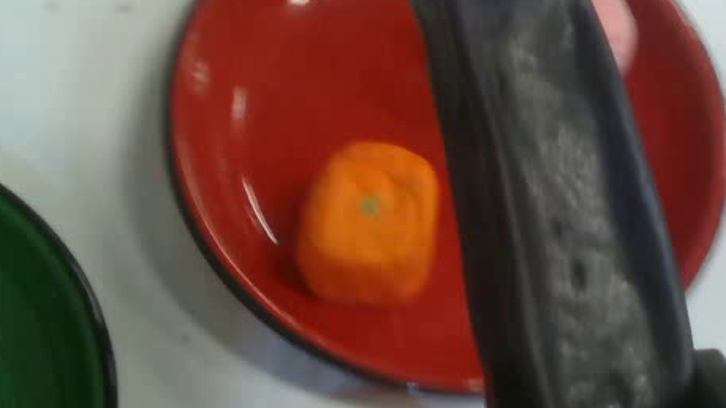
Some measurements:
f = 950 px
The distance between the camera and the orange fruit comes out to 361mm.
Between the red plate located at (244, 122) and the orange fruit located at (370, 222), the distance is 86mm.
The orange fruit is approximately 53mm in width.
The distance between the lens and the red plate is 409mm.
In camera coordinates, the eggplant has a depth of 165mm.
